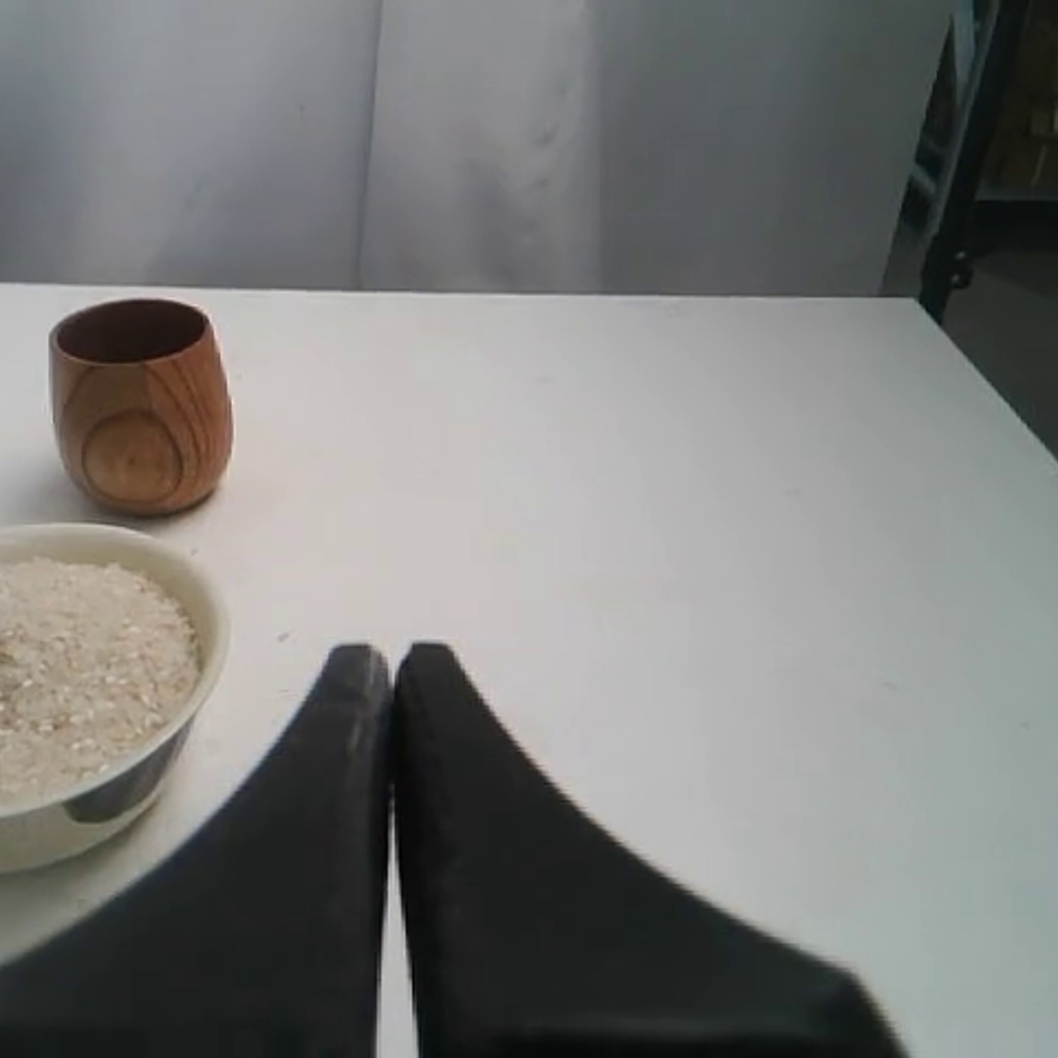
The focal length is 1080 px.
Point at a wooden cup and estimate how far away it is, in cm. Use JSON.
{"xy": [144, 428], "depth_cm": 43.9}
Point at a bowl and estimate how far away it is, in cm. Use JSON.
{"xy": [20, 836], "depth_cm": 28.5}
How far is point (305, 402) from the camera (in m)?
0.57
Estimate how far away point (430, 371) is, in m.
0.60
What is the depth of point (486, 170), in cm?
81.4
